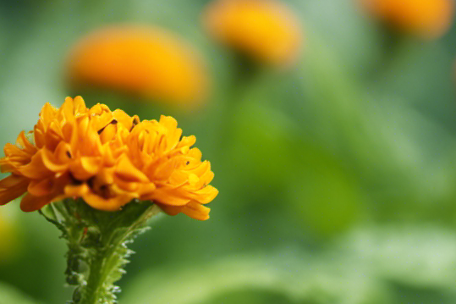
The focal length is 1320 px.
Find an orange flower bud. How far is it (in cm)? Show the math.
Location: (138, 65)
Edges: (70, 52), (207, 79)
Apparent size = √((207 - 70)² + (79 - 52)²) = 140 px
Real size ≈ 1.1 cm
Depth = focal length × real size / apparent size = 1320 × 1.1 / 140 = 10.4 cm
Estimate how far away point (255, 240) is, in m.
0.122
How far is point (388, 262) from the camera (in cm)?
9.3
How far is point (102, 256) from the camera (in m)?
0.060
